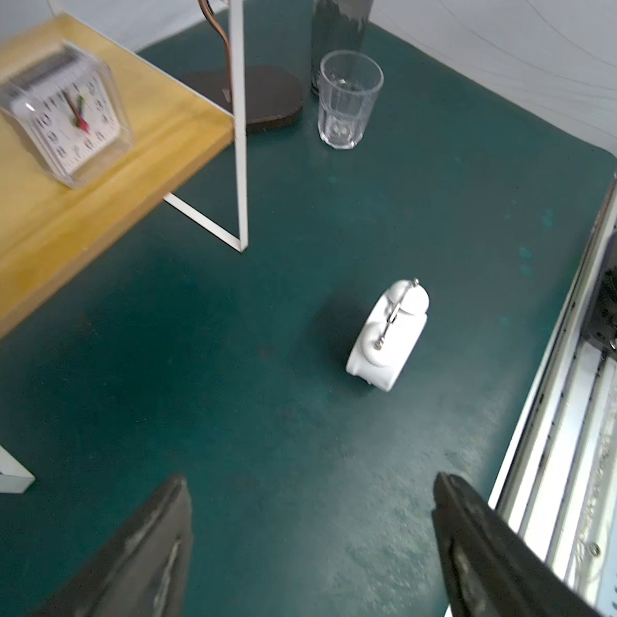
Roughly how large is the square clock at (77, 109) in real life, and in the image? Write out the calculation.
True span ≈ 6.3 cm
Edges: (24, 145), (115, 84)
Span in pixels = sqrt((115 - 24)^2 + (145 - 84)^2) = 110 px
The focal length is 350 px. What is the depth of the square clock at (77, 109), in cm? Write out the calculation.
Distance = focal length * true span / span in pixels = 350 * 6.3 / 110 = 20.0 cm
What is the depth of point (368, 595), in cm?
28.8
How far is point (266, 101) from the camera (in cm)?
49.7
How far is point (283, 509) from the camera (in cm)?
30.6
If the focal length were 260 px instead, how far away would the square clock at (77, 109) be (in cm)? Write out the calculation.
Distance = focal length * true span / span in pixels = 260 * 6.3 / 110 = 14.9 cm
